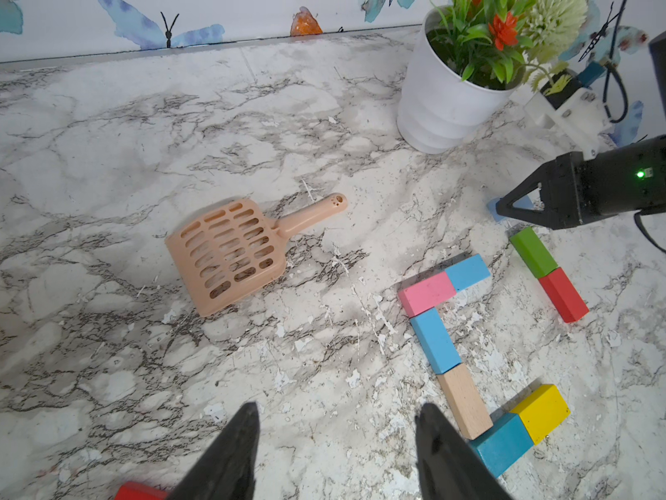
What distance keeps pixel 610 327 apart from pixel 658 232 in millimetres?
225

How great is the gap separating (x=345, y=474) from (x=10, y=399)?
10.72 inches

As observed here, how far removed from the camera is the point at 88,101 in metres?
0.320

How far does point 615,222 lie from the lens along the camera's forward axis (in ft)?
1.444

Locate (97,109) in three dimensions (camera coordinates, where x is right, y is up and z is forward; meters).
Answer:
(-0.263, 0.146, 0.319)

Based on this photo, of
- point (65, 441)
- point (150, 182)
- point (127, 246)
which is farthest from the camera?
point (150, 182)

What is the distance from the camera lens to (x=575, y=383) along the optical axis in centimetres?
32.5

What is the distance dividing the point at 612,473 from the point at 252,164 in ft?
1.690

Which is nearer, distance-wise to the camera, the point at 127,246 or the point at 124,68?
the point at 127,246

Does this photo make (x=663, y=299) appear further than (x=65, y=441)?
Yes

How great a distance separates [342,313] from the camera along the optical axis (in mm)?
295

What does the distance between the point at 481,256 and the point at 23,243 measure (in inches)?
19.06

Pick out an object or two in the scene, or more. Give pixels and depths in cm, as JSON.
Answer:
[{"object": "marble desk", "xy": [105, 151], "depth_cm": 30.4}]

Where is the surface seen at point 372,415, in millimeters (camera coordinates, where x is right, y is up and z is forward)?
(38, -149, 266)

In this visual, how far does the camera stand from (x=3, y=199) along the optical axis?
0.266 metres

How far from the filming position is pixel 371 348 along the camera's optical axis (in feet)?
0.948

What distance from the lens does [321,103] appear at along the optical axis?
0.395 meters

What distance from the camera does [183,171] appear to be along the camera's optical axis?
31.4 centimetres
